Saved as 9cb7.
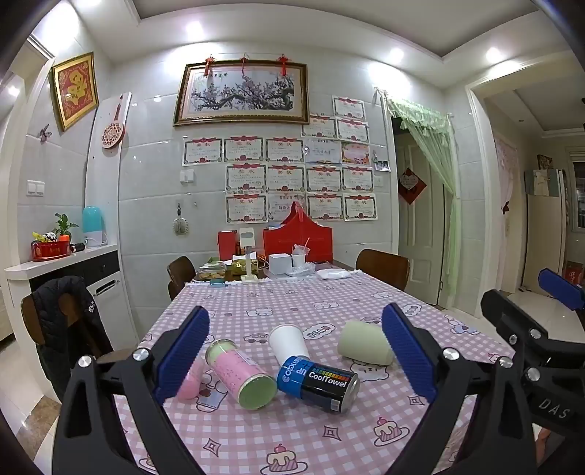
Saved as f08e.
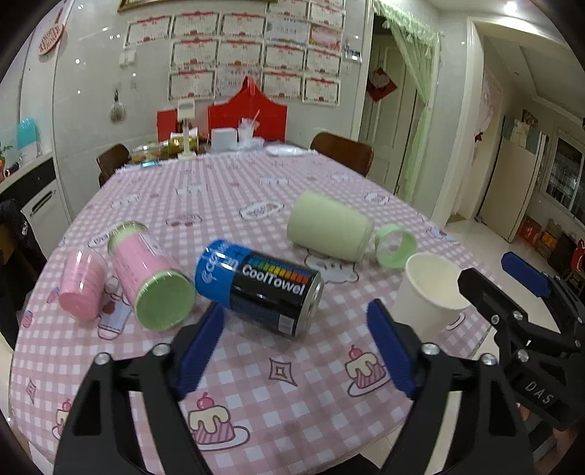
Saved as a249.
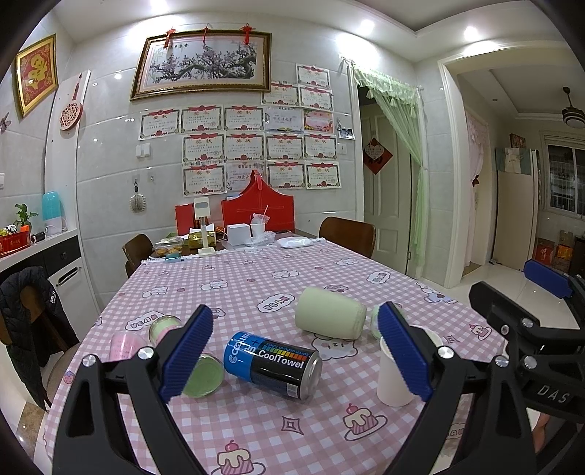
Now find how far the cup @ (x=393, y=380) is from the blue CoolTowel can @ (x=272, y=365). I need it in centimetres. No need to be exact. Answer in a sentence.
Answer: The distance separating the blue CoolTowel can @ (x=272, y=365) and the cup @ (x=393, y=380) is roughly 13 centimeters.
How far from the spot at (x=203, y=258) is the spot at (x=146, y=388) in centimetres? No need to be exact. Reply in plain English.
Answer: Straight-line distance, the spot at (x=146, y=388) to the spot at (x=203, y=258): 83 centimeters.
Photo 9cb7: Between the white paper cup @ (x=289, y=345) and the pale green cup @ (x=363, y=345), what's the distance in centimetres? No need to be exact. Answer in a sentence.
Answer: distance from the white paper cup @ (x=289, y=345) to the pale green cup @ (x=363, y=345) is roughly 13 centimeters
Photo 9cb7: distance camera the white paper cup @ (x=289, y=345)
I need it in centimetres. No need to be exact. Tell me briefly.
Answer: The depth of the white paper cup @ (x=289, y=345) is 38 centimeters.
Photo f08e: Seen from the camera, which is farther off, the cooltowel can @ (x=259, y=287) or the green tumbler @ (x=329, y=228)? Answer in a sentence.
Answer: As for the cooltowel can @ (x=259, y=287) and the green tumbler @ (x=329, y=228), the farther away is the green tumbler.
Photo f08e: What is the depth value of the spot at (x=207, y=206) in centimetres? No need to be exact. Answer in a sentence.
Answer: Relative to the camera, the spot at (x=207, y=206) sits at a depth of 41 centimeters.
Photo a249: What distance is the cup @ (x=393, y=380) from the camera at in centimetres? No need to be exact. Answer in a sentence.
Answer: The cup @ (x=393, y=380) has a depth from the camera of 19 centimeters.
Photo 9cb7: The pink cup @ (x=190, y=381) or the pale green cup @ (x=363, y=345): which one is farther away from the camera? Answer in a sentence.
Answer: In terms of distance to the camera, between the pink cup @ (x=190, y=381) and the pale green cup @ (x=363, y=345) the larger belongs to the pale green cup.
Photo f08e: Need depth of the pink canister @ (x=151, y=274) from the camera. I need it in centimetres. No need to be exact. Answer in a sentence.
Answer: The image puts the pink canister @ (x=151, y=274) at a depth of 16 centimeters.
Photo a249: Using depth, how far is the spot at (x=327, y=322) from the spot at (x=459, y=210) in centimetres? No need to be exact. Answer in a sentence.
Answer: The 3D distance between the spot at (x=327, y=322) and the spot at (x=459, y=210) comes to 210 centimeters.
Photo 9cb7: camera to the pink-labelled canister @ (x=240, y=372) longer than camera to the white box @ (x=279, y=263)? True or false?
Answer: false
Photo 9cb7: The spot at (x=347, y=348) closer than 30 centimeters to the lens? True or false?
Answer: false
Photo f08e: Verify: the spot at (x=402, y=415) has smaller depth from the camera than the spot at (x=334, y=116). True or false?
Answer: true
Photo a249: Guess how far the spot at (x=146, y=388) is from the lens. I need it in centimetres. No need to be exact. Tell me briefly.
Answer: The spot at (x=146, y=388) sits 5 centimeters from the camera.
